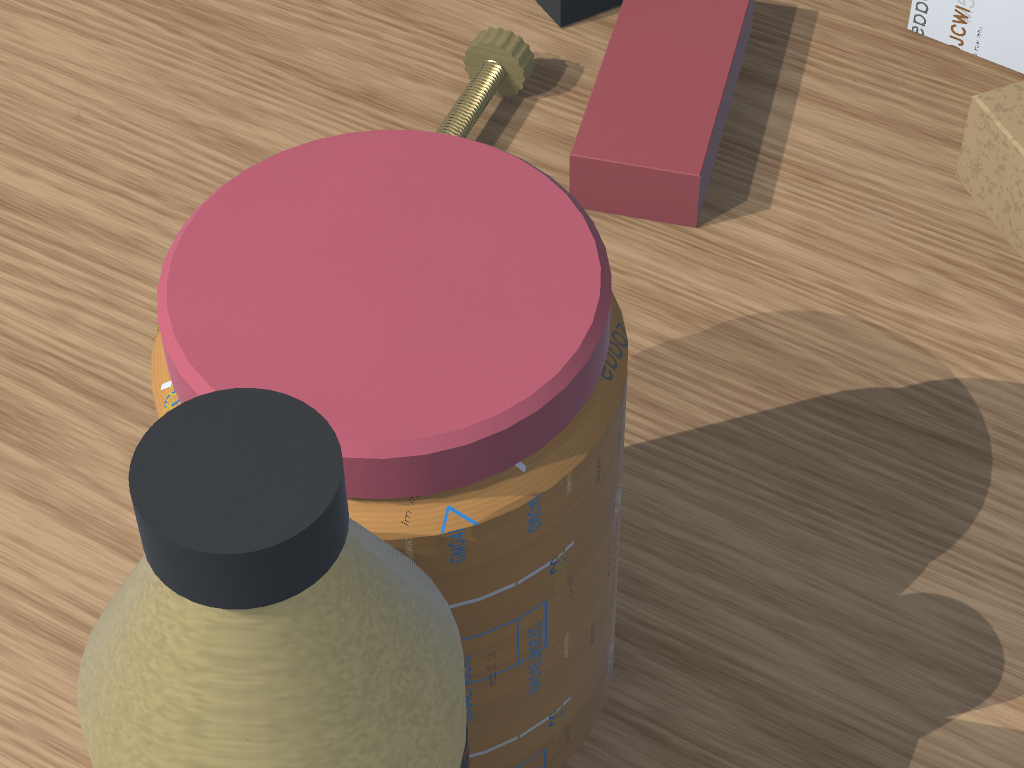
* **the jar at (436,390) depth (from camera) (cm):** 36
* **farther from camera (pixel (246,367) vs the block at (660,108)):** block at (660,108)
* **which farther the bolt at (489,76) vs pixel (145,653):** bolt at (489,76)
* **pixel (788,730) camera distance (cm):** 46
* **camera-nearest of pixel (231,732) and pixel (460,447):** pixel (231,732)
